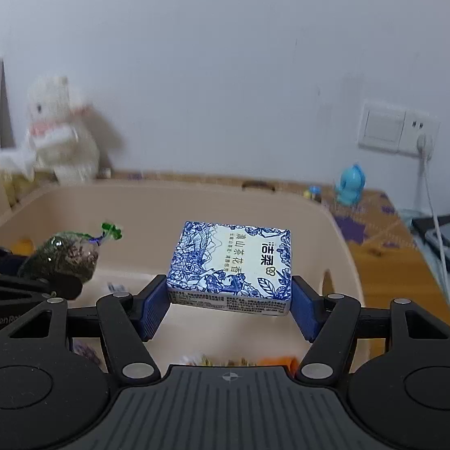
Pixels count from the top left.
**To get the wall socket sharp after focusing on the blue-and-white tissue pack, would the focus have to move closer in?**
No.

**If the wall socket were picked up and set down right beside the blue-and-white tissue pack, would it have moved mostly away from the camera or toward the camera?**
Toward the camera.

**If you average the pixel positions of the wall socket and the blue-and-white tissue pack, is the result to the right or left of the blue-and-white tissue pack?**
Right.

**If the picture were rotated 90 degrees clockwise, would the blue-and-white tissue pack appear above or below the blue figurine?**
Above.

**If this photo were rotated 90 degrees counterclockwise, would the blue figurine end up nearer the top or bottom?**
Top.

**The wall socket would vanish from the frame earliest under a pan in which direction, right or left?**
Left.

